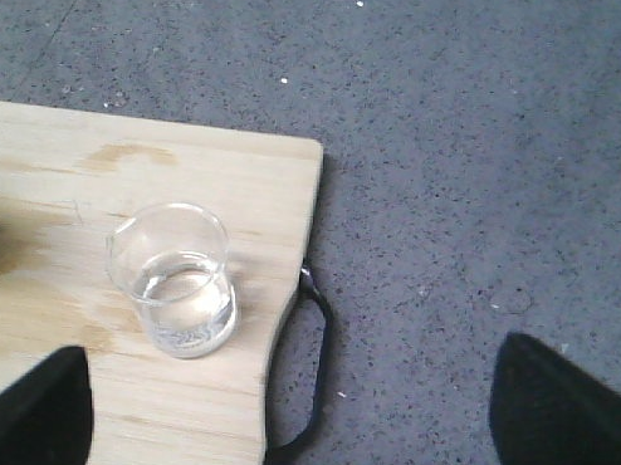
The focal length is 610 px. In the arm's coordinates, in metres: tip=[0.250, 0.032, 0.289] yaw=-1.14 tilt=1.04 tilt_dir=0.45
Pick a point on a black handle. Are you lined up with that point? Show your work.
Black handle: pixel (280, 456)
Spot straight below the gripper: below the image
Gap right in the image ≈ -0.016 m
Gap up in the image ≈ 0.038 m
Image right, in the arm's axes = (cos(yaw), sin(yaw)) = (cos(-1.14), sin(-1.14)) = (0.418, -0.909)
Image up, in the arm's axes = (-sin(yaw), cos(yaw)) = (0.909, 0.418)
Move = gap right × image right + gap up × image up = -0.016 × (0.418, -0.909) + 0.038 × (0.909, 0.418) = (0.028, 0.030) m
New position = tip + move = (0.250, 0.032) + (0.028, 0.030) = (0.278, 0.062) m
Length of the move = √(0.028² + 0.030²) = 0.041 m
Lined up (within 0.02 m)? 0.041 ≥ 0.02, so no
